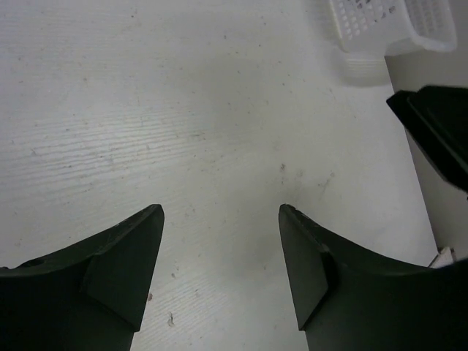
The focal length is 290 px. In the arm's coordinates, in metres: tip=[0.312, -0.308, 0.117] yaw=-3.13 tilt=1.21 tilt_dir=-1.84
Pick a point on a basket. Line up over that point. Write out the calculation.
Basket: pixel (379, 27)
Going straight down, the gripper lands at: (146, 223)
Offset right in the image: about 0.287 m
Offset up in the image: about 0.284 m
Image right, in the arm's axes = (cos(yaw), sin(yaw)) = (cos(-3.13), sin(-3.13)) = (-1.000, -0.012)
Image up, in the arm's axes = (-sin(yaw), cos(yaw)) = (0.012, -1.000)
Move = offset right * image right + offset up * image up = 0.287 * (-1.000, -0.012) + 0.284 * (0.012, -1.000) = (-0.284, -0.287) m
Target = tip + move = (0.312, -0.308) + (-0.284, -0.287) = (0.028, -0.595) m
Distance to move = sqrt((-0.284)^2 + (-0.287)^2) = 0.404 m
Lined up before the move (within 0.02 m)? 0.404 >= 0.02, so no
